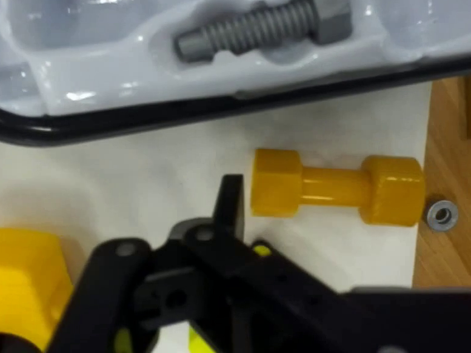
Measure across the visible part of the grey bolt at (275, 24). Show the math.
Actual span: about 5.4 cm
Opposite edges: (176, 54), (350, 3)
Span in the image = sqrt((350 - 176)^2 + (54 - 3)^2) = 181 px
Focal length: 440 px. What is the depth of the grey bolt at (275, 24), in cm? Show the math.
Depth = focal length * actual span / span in the image = 440 * 5.4 / 181 = 13.1 cm
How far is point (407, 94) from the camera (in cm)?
19.3
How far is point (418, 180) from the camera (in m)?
0.181
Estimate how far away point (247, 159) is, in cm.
19.1
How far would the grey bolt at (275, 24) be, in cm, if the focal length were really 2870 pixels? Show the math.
Depth = focal length * actual span / span in the image = 2870 * 5.4 / 181 = 85.6 cm
